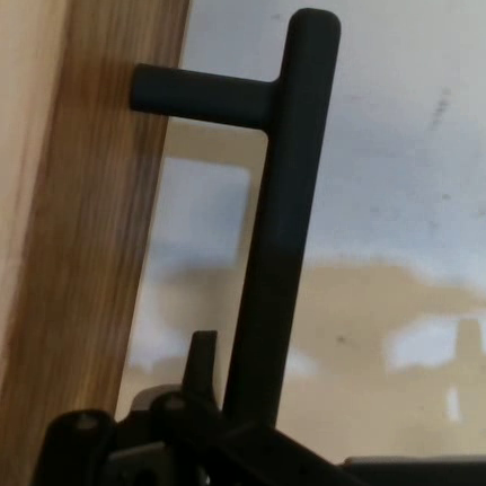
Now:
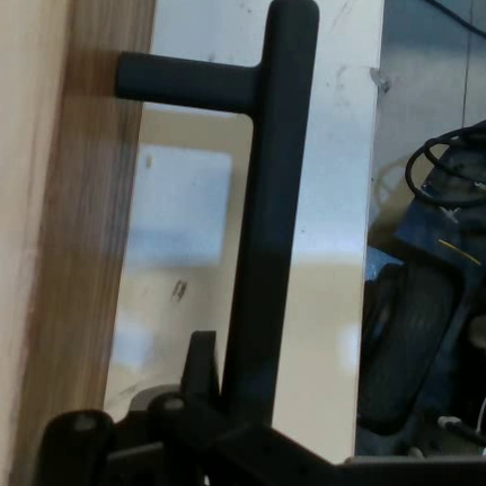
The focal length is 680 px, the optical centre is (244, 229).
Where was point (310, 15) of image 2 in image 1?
moved
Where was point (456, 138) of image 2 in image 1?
out of view
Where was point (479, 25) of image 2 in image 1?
out of view
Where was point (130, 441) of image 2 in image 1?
on the gripper
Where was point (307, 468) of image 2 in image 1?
on the gripper
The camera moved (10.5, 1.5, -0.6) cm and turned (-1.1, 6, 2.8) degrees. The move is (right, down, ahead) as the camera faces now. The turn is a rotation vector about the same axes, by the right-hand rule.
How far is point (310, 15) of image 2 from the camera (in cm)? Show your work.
Match in image 1: it moved, so can't triangulate
Depth ≈ 18.1 cm
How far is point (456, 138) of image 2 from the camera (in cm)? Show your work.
Match in image 1: out of view, so can't triangulate
Depth ≈ 86.4 cm
